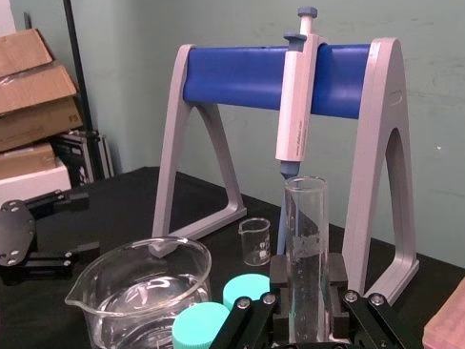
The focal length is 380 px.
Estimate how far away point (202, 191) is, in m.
0.73
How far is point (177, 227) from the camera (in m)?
0.59
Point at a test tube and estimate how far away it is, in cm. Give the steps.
Location: (305, 192)
Opposite edges: (288, 260), (327, 259)
Apparent size = √((327 − 288)² + (260 − 259)²) = 39 px
Real size ≈ 1.6 cm
Distance = focal length × real size ÷ apparent size = 380 × 1.6 ÷ 39 = 15.6 cm
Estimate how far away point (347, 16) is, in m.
0.79
